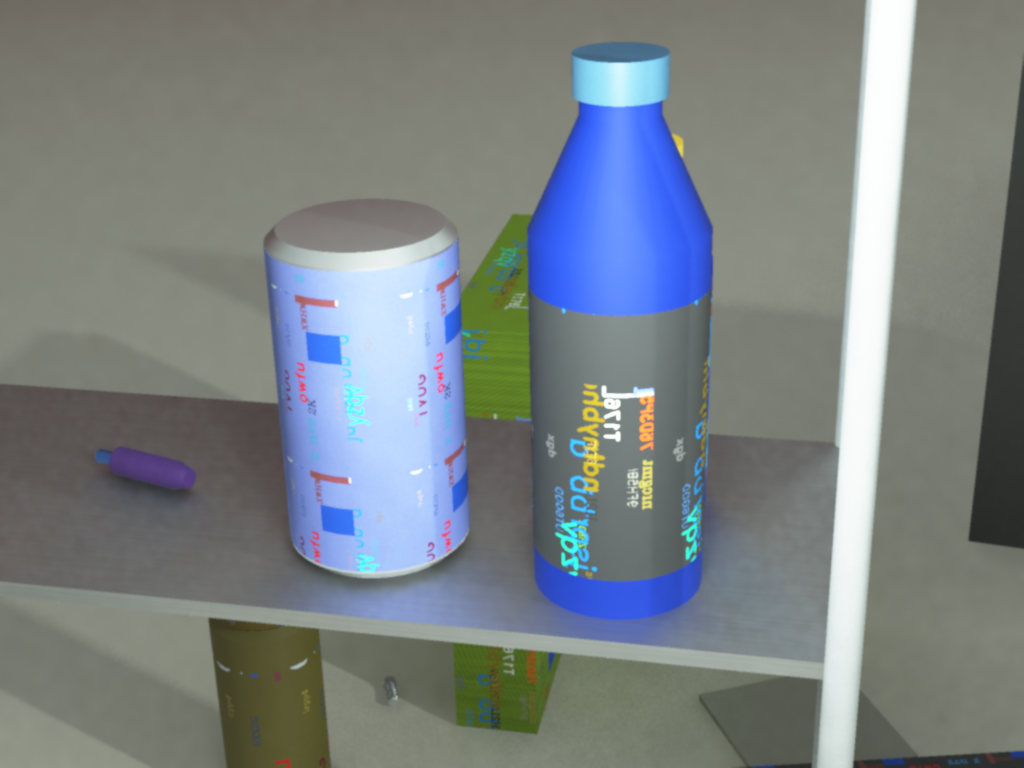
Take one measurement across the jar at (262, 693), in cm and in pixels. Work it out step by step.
Real size ~ 6.0 cm
Edges: (218, 697), (323, 688)
Size in the image = sqrt((323 - 218)**2 + (697 - 688)**2) = 105 px
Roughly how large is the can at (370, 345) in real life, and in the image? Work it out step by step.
Real size ~ 13.3 cm
Edges: (356, 199), (392, 576)
Size in the image = sqrt((392 - 356)**2 + (576 - 199)**2) = 379 px
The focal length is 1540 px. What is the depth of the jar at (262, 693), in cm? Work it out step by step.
Depth = focal length * real size / size in the image = 1540 * 6.0 / 105 = 88.0 cm
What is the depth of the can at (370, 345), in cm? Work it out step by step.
Depth = focal length * real size / size in the image = 1540 * 13.3 / 379 = 54.0 cm
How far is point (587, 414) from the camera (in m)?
0.488
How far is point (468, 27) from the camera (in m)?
3.022
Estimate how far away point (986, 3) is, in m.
3.120
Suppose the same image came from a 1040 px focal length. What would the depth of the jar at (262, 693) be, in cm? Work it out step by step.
Depth = focal length * real size / size in the image = 1040 * 6.0 / 105 = 59.4 cm
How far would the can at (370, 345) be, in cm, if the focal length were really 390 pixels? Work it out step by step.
Depth = focal length * real size / size in the image = 390 * 13.3 / 379 = 13.7 cm
